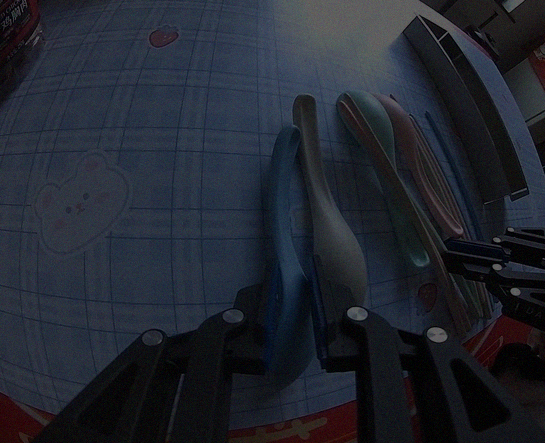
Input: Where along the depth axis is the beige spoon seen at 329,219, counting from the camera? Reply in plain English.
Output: By my estimate, the beige spoon seen at 329,219 is 5.6 inches from the camera.
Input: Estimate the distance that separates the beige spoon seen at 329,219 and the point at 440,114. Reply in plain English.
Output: The real-world distance between the beige spoon seen at 329,219 and the point at 440,114 is approximately 8.8 inches.
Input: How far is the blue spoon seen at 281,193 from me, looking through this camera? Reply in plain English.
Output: The range from the camera to the blue spoon seen at 281,193 is 5.5 inches.
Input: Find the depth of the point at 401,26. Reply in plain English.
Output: The camera depth at the point at 401,26 is 10.8 inches.
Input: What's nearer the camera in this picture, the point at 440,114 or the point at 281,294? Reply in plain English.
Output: Comparing how far the point at 440,114 and the point at 281,294 are from the camera, the nearer is the point at 281,294.
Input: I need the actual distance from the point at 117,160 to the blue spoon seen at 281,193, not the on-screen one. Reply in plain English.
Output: The distance of the point at 117,160 from the blue spoon seen at 281,193 is about 3.9 inches.
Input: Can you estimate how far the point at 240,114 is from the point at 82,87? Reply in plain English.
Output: As the crow flies, the point at 82,87 to the point at 240,114 is 4.8 inches.
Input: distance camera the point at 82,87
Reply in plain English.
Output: The point at 82,87 has a depth from the camera of 5.0 inches.
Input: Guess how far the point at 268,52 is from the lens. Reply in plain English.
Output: The depth of the point at 268,52 is 7.0 inches.
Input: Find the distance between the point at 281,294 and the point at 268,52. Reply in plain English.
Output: The real-world distance between the point at 281,294 and the point at 268,52 is approximately 7.1 inches.
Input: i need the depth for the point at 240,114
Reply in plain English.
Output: The camera depth at the point at 240,114 is 6.2 inches.
